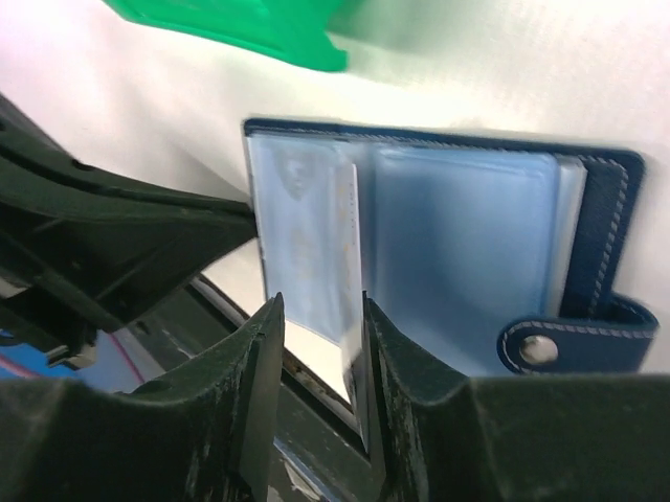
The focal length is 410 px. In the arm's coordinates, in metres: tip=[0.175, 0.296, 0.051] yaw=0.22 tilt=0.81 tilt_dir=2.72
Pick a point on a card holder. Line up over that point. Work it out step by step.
Card holder: at (601, 332)
Spot straight below the gripper: (361, 282)
Offset right in the picture ≈ 0.082 m
Offset up in the picture ≈ 0.011 m (measured in the arm's xy plane; from this camera angle, the point appears below the landing spot)
Picture right, in the arm's axes = (cos(yaw), sin(yaw)) = (cos(0.22), sin(0.22)) = (0.976, 0.218)
Picture up, in the arm's axes = (-sin(yaw), cos(yaw)) = (-0.218, 0.976)
Move = offset right × picture right + offset up × picture up = 0.082 × (0.976, 0.218) + 0.011 × (-0.218, 0.976) = (0.078, 0.029) m
New position = tip + move = (0.175, 0.296) + (0.078, 0.029) = (0.253, 0.325) m
Length of the move = √(0.078² + 0.029²) = 0.083 m
Lined up before moving (within 0.02 m)? 0.083 ≥ 0.02, so no
